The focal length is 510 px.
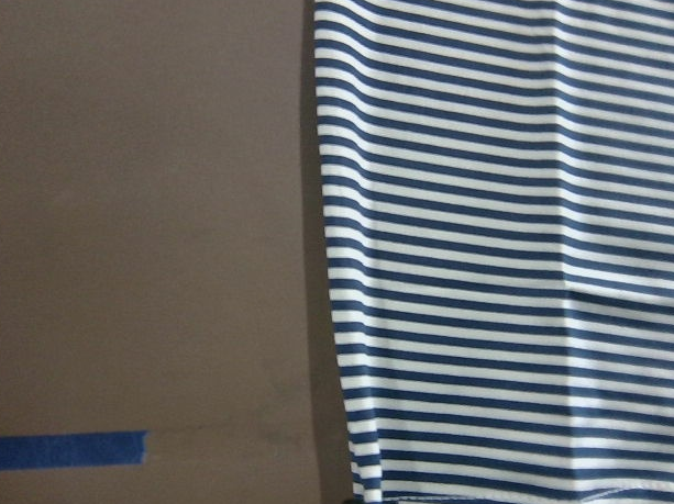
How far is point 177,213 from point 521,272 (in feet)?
0.406

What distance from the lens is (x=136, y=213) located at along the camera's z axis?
17.0 centimetres

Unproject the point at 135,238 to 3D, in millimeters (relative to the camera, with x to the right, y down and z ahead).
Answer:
(-66, -4, 169)

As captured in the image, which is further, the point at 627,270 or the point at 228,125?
the point at 627,270

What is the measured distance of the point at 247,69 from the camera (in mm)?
178

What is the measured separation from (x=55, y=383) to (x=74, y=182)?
0.065m

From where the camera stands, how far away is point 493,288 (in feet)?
0.607

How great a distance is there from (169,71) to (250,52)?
1.11 inches

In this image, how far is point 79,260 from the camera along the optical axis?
16.6 centimetres

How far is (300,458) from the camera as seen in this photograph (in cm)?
16.6

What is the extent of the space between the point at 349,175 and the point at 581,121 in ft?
0.315

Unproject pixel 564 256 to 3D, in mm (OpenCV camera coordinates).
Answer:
(85, 2, 191)

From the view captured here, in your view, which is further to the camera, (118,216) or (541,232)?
(541,232)

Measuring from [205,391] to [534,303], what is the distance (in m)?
0.120

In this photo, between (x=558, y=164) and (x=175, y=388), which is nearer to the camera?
(x=175, y=388)

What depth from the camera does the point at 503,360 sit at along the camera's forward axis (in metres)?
0.183

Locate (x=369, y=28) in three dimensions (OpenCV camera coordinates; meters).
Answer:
(0.012, -0.084, 0.191)

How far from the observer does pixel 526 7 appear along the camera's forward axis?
202mm

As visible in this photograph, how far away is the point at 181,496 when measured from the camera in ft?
0.526

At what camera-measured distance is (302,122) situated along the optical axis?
178mm

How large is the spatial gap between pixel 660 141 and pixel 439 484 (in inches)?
6.23
